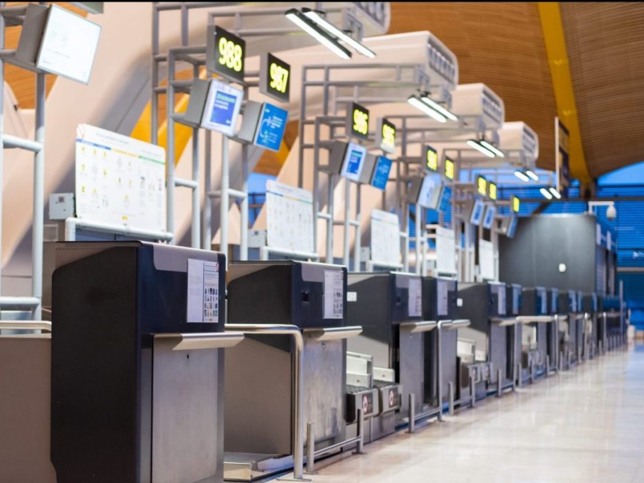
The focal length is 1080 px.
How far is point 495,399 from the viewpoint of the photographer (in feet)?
39.2

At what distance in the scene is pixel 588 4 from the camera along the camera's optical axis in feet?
79.4

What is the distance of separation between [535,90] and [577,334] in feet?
35.5

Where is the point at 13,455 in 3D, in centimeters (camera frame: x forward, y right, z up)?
(480, -137, -95)

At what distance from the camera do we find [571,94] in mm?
28788

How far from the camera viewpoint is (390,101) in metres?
13.4

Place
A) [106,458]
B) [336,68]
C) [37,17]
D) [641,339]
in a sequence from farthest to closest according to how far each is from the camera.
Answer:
1. [641,339]
2. [336,68]
3. [37,17]
4. [106,458]

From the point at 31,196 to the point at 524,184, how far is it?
76.7ft

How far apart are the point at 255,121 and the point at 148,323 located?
5047 millimetres

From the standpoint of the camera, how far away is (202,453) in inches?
204

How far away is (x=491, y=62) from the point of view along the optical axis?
28.0 meters

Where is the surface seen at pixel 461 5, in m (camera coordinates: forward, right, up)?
(25.64, 3.31, 5.61)

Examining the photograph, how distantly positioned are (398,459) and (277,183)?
3893 millimetres

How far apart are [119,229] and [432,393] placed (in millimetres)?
3895

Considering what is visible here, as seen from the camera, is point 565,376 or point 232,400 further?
point 565,376

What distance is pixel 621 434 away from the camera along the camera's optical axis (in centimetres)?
871

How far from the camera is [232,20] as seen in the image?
10827 millimetres

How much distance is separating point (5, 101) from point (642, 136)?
24565 millimetres

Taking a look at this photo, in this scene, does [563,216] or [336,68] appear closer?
[336,68]

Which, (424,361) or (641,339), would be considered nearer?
(424,361)

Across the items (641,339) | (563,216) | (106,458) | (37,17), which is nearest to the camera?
(106,458)

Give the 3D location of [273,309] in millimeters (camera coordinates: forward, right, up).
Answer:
(6500, -295, -409)

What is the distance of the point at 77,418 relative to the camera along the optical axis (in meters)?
4.62
